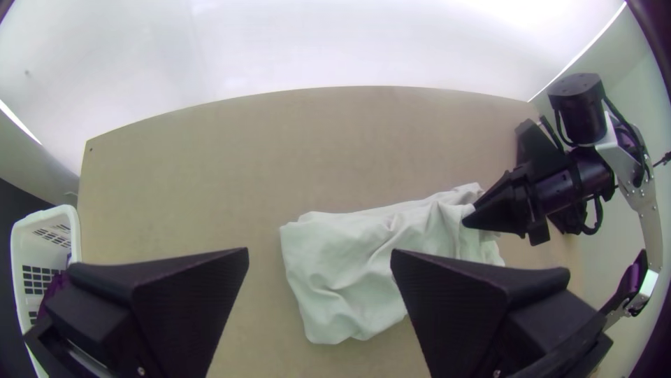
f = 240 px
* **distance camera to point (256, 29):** 0.355 metres
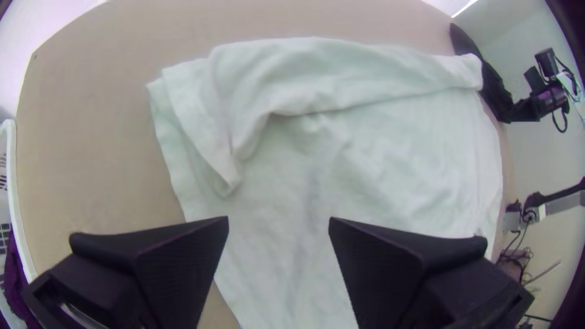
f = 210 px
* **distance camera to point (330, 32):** 0.219 metres
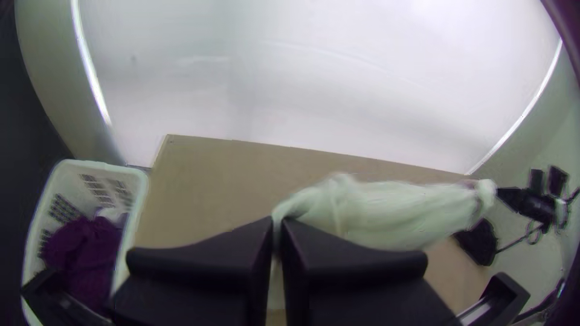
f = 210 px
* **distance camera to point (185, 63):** 0.489 metres
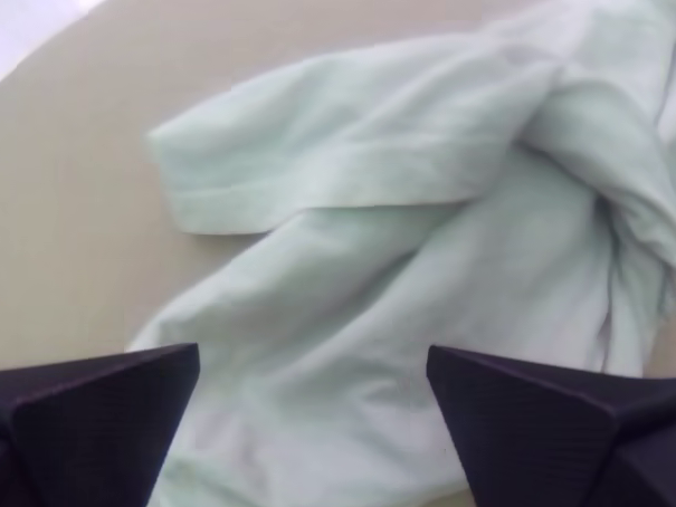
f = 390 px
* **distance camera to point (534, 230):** 0.128 metres
